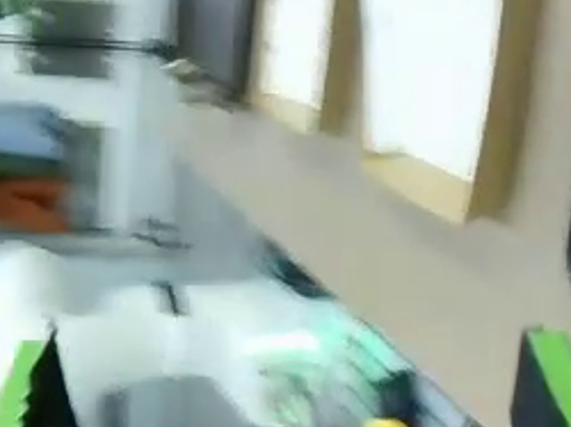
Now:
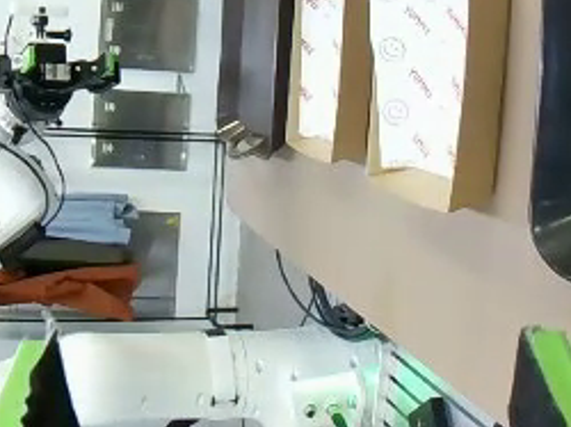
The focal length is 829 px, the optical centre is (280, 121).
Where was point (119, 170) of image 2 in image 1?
[44, 78]
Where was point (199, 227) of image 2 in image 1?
[130, 136]
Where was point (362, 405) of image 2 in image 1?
[321, 365]
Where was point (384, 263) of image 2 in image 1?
[365, 246]
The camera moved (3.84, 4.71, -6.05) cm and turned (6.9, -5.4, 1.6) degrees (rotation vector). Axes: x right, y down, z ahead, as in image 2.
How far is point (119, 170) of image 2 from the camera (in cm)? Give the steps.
In image 1: (44, 78)
Lens distortion: too large to triangulate
Estimated depth: about 422.1 cm
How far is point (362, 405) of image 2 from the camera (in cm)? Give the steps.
In image 1: (321, 365)
Lens distortion: too large to triangulate
Estimated depth: about 95.0 cm
